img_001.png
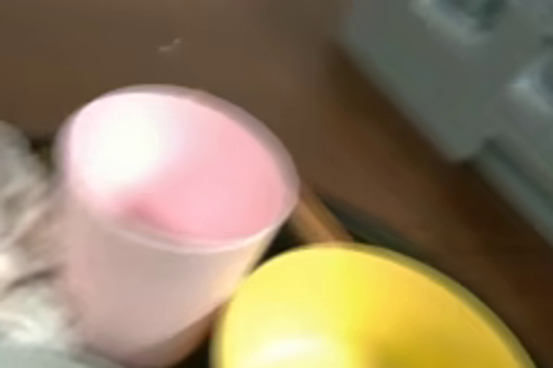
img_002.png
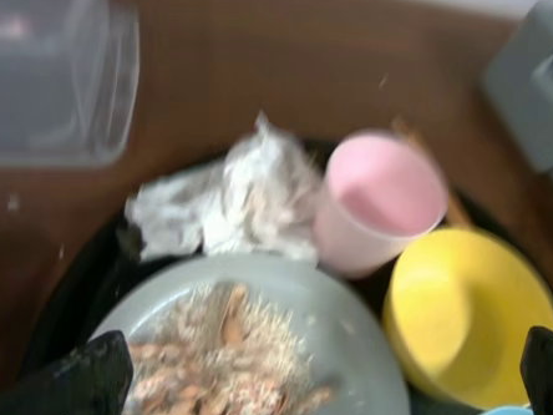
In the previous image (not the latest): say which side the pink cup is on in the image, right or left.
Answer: left
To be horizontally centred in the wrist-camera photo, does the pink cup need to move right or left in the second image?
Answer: left
